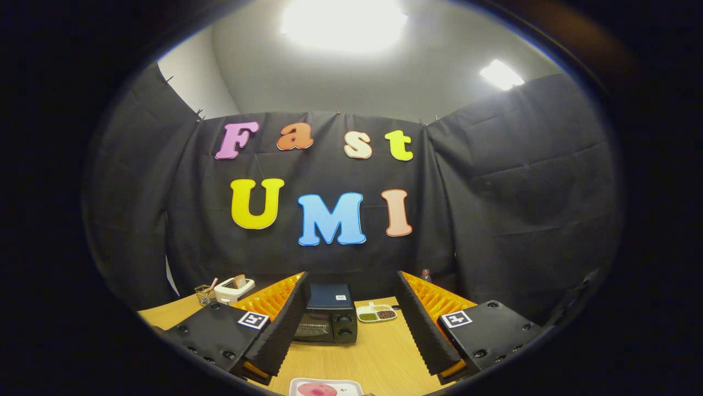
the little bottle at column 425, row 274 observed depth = 0.629 metres
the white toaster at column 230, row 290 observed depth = 0.444 metres
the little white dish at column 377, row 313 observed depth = 0.586 metres
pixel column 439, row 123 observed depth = 1.113 metres
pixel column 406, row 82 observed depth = 1.584 metres
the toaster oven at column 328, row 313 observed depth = 0.375 metres
